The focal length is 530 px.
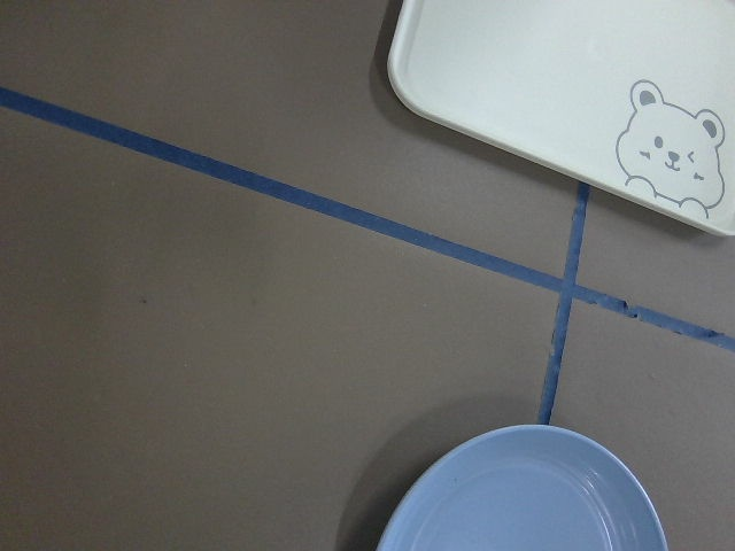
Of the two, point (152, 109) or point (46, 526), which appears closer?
point (46, 526)

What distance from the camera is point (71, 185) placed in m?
0.28

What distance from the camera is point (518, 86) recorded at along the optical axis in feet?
1.19

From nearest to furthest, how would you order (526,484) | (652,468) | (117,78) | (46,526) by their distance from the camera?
1. (46,526)
2. (117,78)
3. (526,484)
4. (652,468)

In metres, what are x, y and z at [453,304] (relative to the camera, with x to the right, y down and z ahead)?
(0.054, 0.017, 0.337)

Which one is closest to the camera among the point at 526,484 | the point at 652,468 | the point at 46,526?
the point at 46,526

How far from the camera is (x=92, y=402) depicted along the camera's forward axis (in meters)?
0.28

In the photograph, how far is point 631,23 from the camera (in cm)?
39.6

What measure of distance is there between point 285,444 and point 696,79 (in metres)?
0.40

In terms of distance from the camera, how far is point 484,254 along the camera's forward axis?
0.35 meters

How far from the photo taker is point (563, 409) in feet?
1.15

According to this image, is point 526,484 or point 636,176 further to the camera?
point 636,176

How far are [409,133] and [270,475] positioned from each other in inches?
8.77

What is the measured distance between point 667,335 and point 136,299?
354 mm

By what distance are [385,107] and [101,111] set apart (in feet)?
0.54

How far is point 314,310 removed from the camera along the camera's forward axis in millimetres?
312

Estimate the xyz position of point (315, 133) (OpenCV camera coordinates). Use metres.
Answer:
(-0.032, -0.088, 0.325)

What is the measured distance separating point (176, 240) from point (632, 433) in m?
0.32

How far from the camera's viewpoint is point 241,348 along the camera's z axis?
29.9 centimetres

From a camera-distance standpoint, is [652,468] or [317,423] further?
[652,468]

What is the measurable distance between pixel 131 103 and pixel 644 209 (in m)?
0.35

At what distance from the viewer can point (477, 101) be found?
35.3 centimetres

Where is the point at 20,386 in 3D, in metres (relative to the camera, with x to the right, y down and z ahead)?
(-0.175, 0.055, 0.267)
